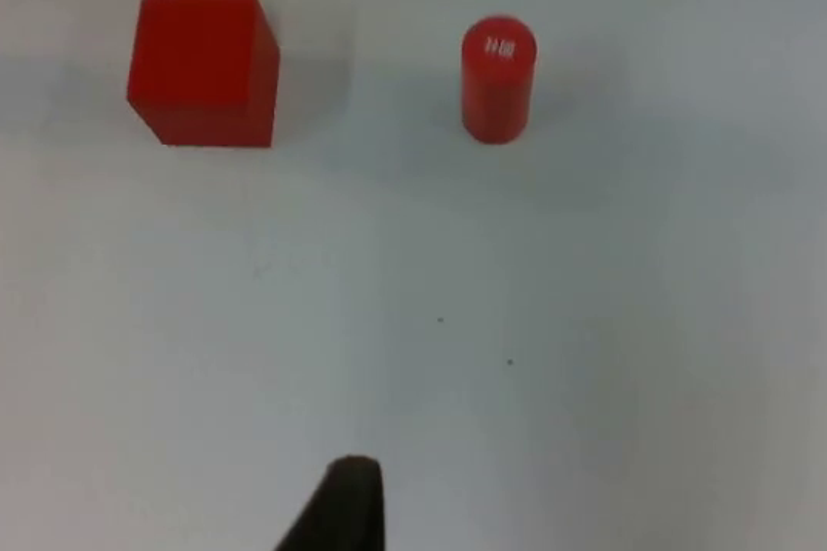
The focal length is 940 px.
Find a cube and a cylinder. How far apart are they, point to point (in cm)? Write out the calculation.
Cube: pixel (202, 68), depth ≈ 37.8 cm
Cylinder: pixel (498, 77), depth ≈ 35.6 cm
Difference in the image plane ≈ 11.7 cm
Depth difference = 37.8 - 35.6 = 2.2 cm
Distance = √(difference in the image plane² + depth difference²) = √(11.7² + 2.2²) = 11.9 cm
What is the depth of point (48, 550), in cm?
37.0
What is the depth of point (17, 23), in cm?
44.6
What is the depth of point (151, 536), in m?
0.369
